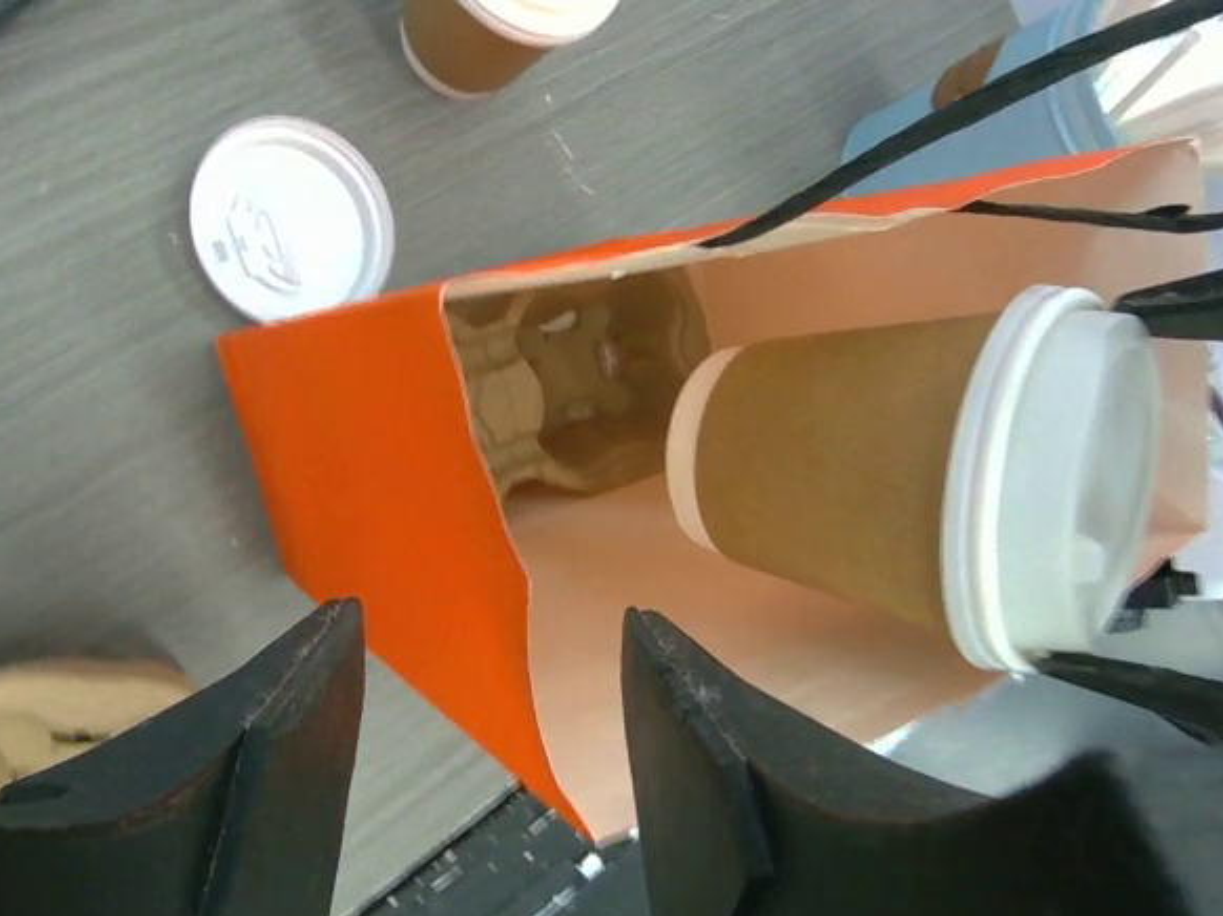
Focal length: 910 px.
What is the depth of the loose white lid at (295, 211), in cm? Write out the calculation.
Physical size ≈ 9.0 cm
Edges: (192, 239), (383, 189)
Size in pixels = √((383 − 192)² + (239 − 189)²) = 197 px
Distance = focal length × physical size ÷ size in pixels = 910 × 9.0 ÷ 197 = 41.6 cm
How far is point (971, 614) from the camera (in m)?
0.192
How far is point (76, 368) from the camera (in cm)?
38.3
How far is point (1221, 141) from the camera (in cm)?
38.8
